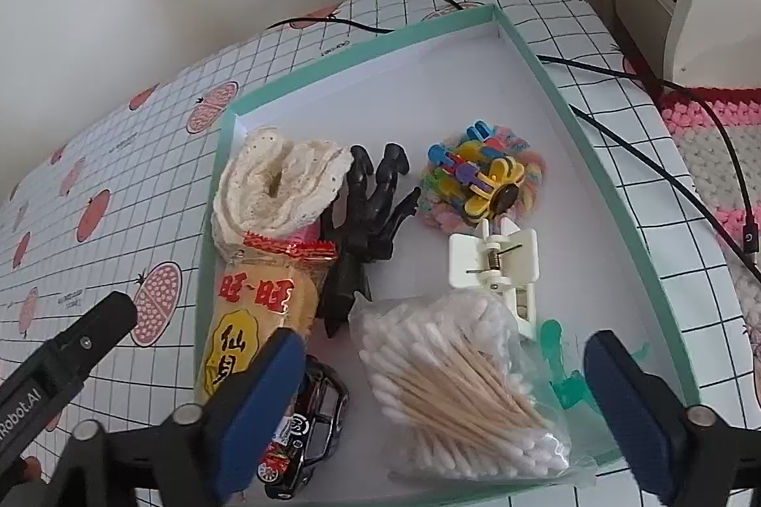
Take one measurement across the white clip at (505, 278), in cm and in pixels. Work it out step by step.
Physical size ≈ 3.3 cm
Edges: (448, 278), (538, 278)
Size in pixels = 538 - 448 = 90 px
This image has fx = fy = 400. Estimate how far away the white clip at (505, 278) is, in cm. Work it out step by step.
Distance = focal length * physical size / size in pixels = 400 * 3.3 / 90 = 14.7 cm
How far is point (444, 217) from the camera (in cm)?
20.3
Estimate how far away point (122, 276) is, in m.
0.27
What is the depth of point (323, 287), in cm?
18.5
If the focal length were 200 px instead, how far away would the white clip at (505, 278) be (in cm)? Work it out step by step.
Distance = focal length * physical size / size in pixels = 200 * 3.3 / 90 = 7.3 cm
